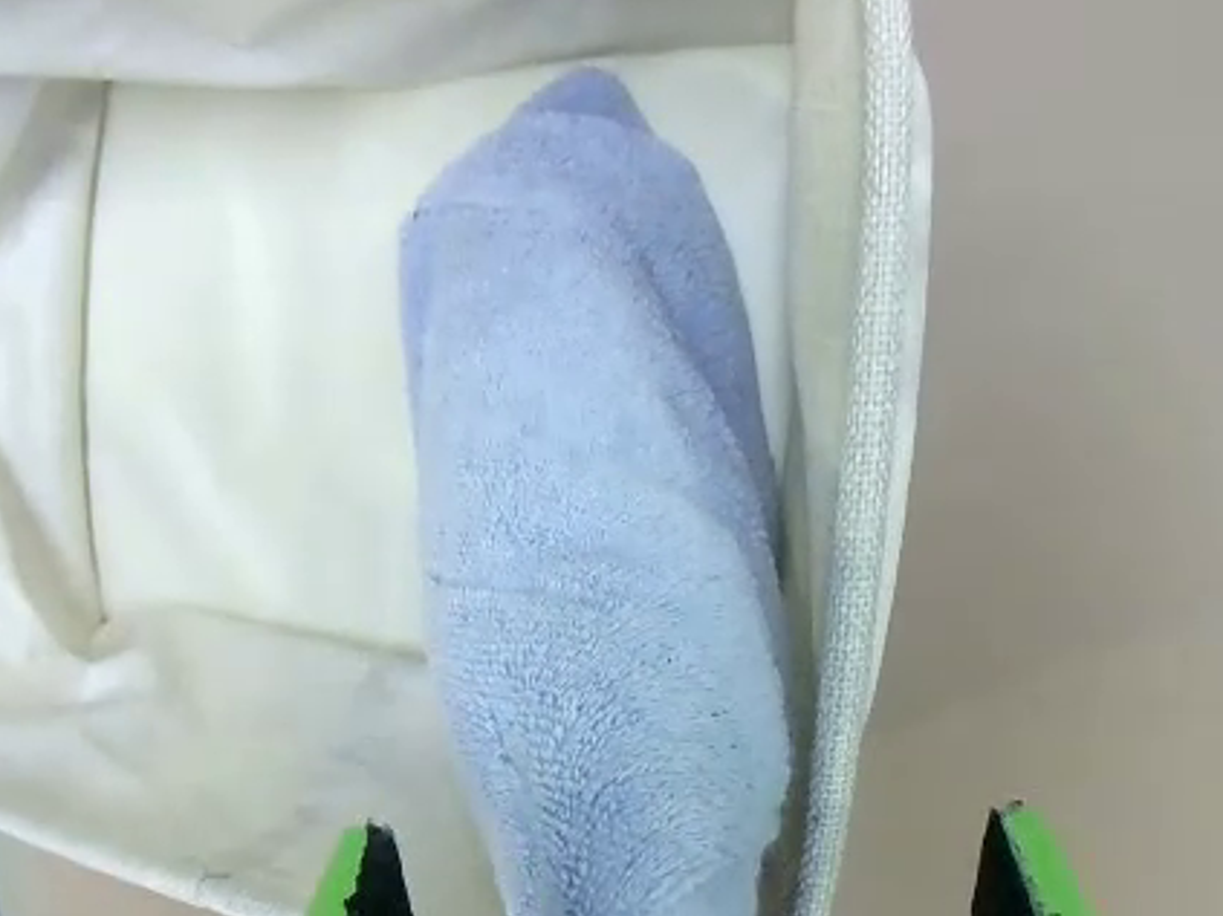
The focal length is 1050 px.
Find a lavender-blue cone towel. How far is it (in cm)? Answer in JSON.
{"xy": [597, 642], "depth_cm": 16.1}
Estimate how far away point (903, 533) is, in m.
0.29
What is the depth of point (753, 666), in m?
0.16
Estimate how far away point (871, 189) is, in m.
0.15
